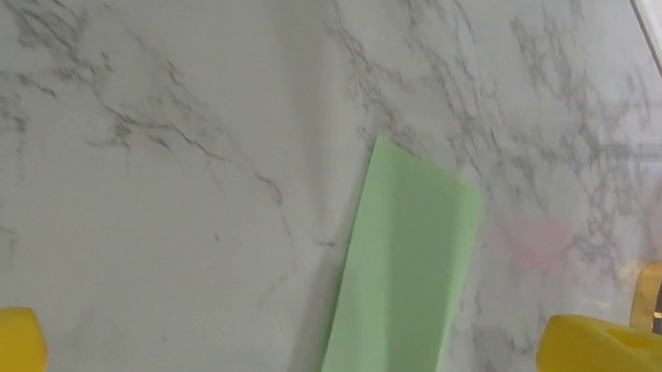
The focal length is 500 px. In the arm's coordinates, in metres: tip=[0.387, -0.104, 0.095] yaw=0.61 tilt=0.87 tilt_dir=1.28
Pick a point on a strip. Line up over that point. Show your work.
Strip: at (389, 314)
Where the gripper would land: (114, 272)
Gap right in the image ≈ 0.142 m
Gap up in the image ≈ -0.039 m
Image right, in the arm's axes = (cos(yaw), sin(yaw)) = (cos(0.61), sin(0.61)) = (0.820, 0.573)
Image up, in the arm's axes = (-sin(yaw), cos(yaw)) = (-0.573, 0.820)
Move = gap right × image right + gap up × image up = 0.142 × (0.820, 0.573) + (-0.039) × (-0.573, 0.820) = (0.139, 0.049) m
Goal = tip + move = (0.387, -0.104) + (0.139, 0.049) = (0.526, -0.055) m
Distance to move = √(0.139² + 0.049²) = 0.147 m
Already lined up (within 0.02 m)? 0.147 ≥ 0.02, so no
